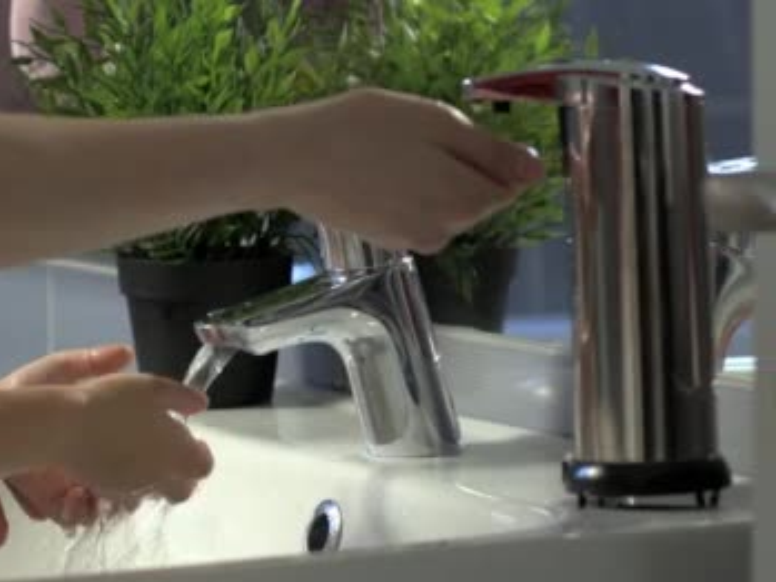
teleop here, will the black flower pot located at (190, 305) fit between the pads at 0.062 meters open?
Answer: No.
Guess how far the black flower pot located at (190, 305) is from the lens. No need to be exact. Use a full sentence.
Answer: In camera coordinates, the black flower pot located at (190, 305) has a depth of 2.2 meters.
